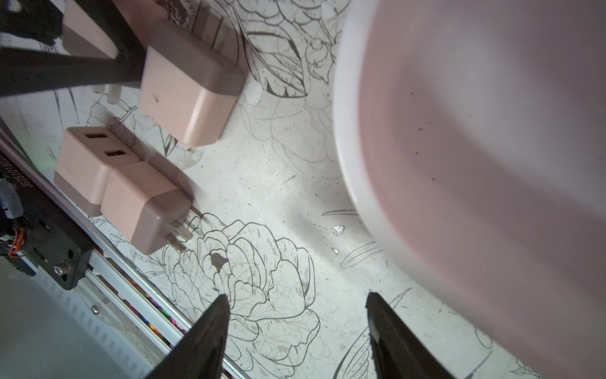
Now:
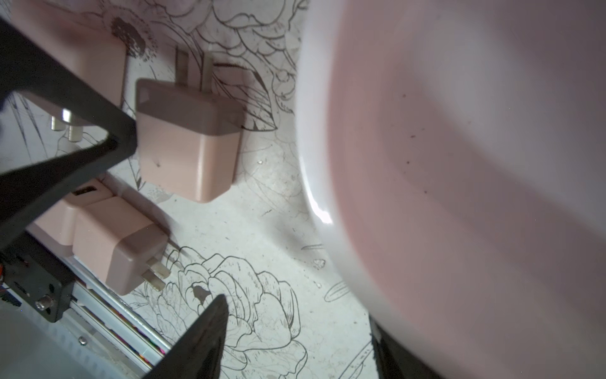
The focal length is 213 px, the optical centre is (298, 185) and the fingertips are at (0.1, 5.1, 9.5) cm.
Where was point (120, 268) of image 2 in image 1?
[147, 226]
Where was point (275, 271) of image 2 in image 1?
[294, 237]
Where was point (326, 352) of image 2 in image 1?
[339, 321]
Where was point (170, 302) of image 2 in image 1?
[187, 270]
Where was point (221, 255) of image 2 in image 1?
[241, 221]
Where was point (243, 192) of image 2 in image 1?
[268, 157]
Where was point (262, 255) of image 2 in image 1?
[282, 222]
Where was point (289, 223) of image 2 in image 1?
[312, 189]
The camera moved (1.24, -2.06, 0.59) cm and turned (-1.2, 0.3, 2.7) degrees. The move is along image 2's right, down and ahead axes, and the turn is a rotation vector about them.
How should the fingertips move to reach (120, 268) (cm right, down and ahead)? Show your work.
Same point in image 1: (147, 226)
Lens distortion: small
With the camera's turn undone = (147, 226) rotated by (1.2, -0.3, -2.7) degrees = (148, 229)
Shift in y = 229 - 268 = -39 px
Pixels from centre = 229 - 185 = 44 px
Depth = (focal length * move down - pixels from centre * move ahead) / shift = (213 * (-2.06) - 44 * 0.59) / (-39) = (-438.78 - 25.96) / (-39) = -464.74 / (-39) = 11.9 cm
Right of the camera: about -10.0 cm
Down from the camera: about 4.3 cm
From the fingertips = (right, down, depth) - fingertips = (-10.0, 4.3, 11.9) - (0.1, 5.1, 9.5) = (-10.1, -0.8, 2.4) cm
Would closing now pinch that exact spot? no
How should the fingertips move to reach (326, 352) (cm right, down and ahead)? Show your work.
Same point in image 1: (339, 321)
Lens distortion: small
With the camera's turn undone = (339, 321) rotated by (1.2, -0.3, -2.7) degrees = (343, 313)
Shift in y = 313 - 352 = -39 px
Pixels from centre = 313 - 185 = 128 px
Depth = (focal length * move down - pixels from centre * move ahead) / shift = (213 * (-2.06) - 128 * 0.59) / (-39) = (-438.78 - 75.52) / (-39) = -514.3 / (-39) = 13.2 cm
Right of the camera: about 1.8 cm
Down from the camera: about 9.6 cm
From the fingertips = (right, down, depth) - fingertips = (1.8, 9.6, 13.2) - (0.1, 5.1, 9.5) = (1.7, 4.5, 3.7) cm
Would closing now pinch that exact spot? no
